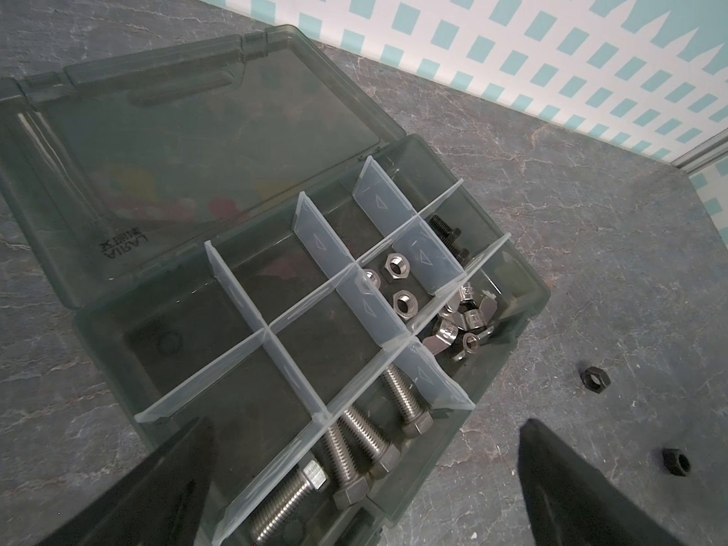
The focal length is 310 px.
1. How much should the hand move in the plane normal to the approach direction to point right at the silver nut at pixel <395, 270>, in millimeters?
33 mm right, then 47 mm down
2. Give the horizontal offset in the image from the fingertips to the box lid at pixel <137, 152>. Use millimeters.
187 mm left
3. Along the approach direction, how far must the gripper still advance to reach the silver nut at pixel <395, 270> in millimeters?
195 mm
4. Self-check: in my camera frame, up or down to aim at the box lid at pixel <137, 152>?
up
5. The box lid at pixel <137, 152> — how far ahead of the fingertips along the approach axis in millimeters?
208 mm
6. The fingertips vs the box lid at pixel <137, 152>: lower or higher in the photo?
lower
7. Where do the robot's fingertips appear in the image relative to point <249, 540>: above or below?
above
